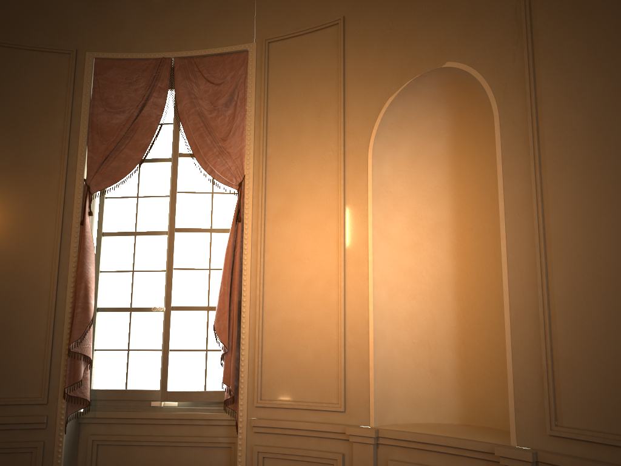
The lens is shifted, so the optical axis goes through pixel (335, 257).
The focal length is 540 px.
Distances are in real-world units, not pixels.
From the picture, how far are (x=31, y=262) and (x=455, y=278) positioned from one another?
10.4 feet

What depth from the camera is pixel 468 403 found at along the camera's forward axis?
11.5ft

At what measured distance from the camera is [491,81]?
122 inches

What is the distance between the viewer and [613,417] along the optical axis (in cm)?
237

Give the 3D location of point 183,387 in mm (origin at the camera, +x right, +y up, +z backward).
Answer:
(-1155, -985, -4090)

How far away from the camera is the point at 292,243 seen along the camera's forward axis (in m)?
3.89

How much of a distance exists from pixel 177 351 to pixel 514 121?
2.89 m

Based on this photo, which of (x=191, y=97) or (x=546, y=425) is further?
(x=191, y=97)

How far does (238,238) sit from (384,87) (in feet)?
4.98

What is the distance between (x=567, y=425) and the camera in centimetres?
255

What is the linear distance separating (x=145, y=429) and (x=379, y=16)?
353 cm

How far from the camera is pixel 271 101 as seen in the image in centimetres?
414

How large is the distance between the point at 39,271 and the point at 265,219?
178cm

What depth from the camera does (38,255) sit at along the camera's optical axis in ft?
13.5

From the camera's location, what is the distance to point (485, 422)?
11.1 ft

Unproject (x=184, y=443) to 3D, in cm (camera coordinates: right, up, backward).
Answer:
(-115, -141, -409)

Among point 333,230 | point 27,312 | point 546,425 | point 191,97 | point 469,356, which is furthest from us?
point 191,97

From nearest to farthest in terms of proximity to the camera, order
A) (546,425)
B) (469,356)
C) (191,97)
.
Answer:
(546,425) → (469,356) → (191,97)

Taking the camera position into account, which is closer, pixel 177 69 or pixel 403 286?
pixel 403 286

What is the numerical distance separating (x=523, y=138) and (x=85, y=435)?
3.82m

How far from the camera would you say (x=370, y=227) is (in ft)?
11.8

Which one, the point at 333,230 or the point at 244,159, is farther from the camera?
the point at 244,159

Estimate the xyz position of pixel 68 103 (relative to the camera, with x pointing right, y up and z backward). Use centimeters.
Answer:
(-214, 124, -431)
